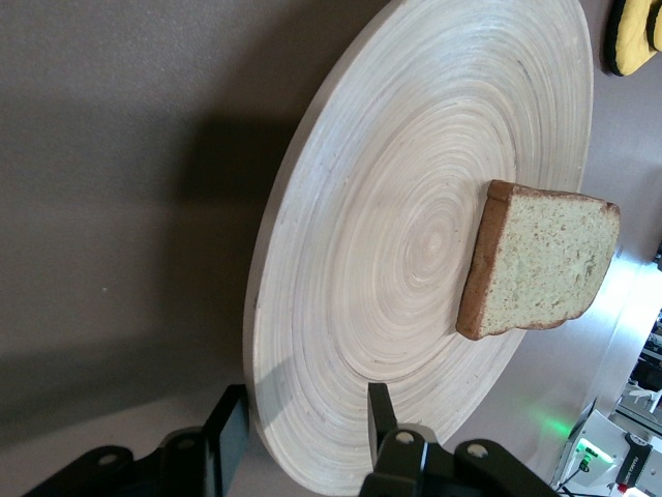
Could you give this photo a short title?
Bread on a round board

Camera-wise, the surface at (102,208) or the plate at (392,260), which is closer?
surface at (102,208)

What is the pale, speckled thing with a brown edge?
A slice of bread

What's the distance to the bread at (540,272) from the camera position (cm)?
29.9

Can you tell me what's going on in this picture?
A slice of bread rests on a round, pale wooden board with a swirling ring pattern, while black gripper fingers reach in from the bottom edge.

